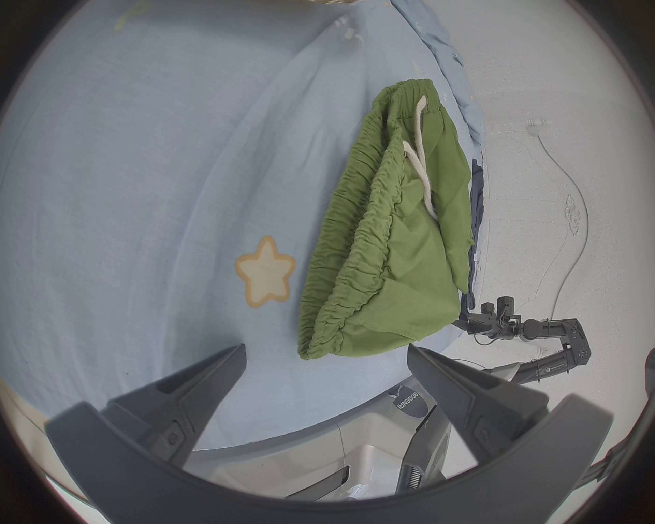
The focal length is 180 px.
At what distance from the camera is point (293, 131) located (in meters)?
0.092

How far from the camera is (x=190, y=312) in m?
0.069

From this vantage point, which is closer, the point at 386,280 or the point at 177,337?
the point at 177,337

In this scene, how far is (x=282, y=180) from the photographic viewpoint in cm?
9.3

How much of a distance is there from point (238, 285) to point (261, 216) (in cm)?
3.8

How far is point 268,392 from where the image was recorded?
0.098 metres

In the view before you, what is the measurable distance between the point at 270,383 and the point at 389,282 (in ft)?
0.334

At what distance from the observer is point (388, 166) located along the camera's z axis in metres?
0.098

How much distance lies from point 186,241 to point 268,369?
0.089m

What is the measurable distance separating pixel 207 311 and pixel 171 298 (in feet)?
0.062

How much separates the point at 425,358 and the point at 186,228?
129mm

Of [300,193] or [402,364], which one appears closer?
[300,193]

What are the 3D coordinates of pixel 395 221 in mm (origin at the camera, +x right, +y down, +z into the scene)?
(45, -27, 111)

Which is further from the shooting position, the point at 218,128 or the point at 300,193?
the point at 300,193

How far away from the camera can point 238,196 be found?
0.079 metres

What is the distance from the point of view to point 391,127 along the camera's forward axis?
11.0 centimetres

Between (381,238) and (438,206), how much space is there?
0.119 metres

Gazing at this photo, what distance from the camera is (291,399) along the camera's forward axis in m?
0.110

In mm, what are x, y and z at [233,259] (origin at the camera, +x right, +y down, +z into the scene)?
(-47, -1, 82)

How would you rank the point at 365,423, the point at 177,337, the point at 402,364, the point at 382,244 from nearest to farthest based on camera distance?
the point at 177,337 → the point at 382,244 → the point at 365,423 → the point at 402,364

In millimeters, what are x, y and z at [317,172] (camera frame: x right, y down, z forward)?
(-7, -58, 107)

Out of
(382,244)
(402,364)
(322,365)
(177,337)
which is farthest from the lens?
(402,364)

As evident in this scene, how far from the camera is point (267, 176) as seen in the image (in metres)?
0.087
